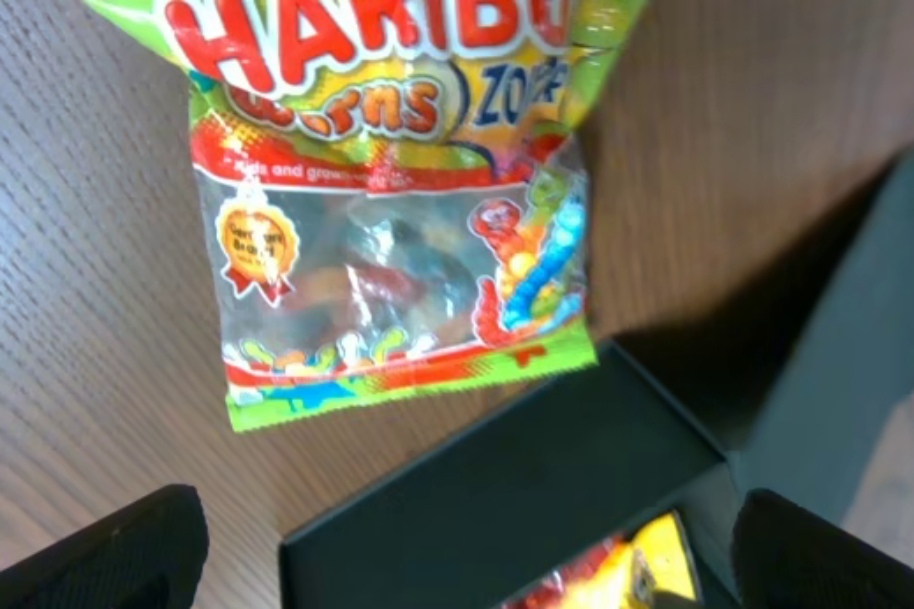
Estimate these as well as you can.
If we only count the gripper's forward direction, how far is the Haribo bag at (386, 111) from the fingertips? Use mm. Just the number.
83
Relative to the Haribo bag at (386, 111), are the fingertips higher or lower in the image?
lower
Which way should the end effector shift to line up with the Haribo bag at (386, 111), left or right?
left
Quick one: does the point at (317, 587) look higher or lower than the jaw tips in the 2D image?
lower
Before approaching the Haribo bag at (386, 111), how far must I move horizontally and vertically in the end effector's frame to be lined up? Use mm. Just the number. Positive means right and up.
(-19, 55)
